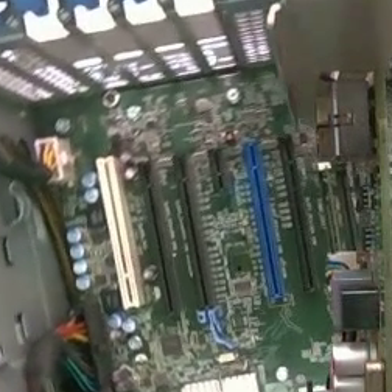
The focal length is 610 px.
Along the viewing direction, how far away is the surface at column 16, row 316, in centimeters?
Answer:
31.8 cm
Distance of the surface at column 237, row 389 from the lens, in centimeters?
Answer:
35.2 cm
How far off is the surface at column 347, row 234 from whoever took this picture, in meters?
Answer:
0.348 m
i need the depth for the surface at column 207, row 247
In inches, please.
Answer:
14.2 in
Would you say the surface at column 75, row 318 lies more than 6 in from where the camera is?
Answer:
Yes
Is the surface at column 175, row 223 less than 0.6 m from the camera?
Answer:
Yes
